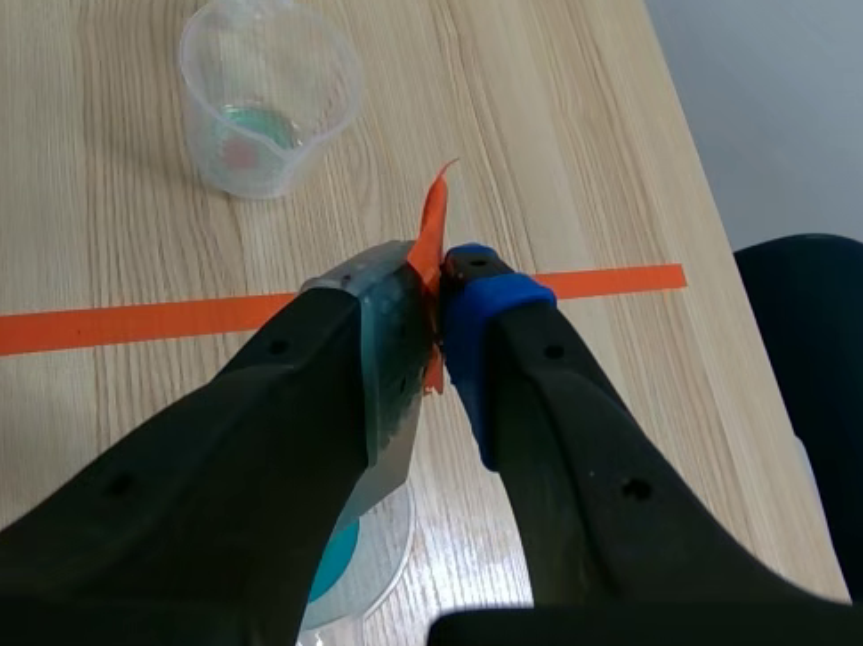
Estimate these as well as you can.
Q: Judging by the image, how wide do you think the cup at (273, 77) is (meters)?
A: 0.092
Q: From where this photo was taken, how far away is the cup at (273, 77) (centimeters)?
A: 45.8
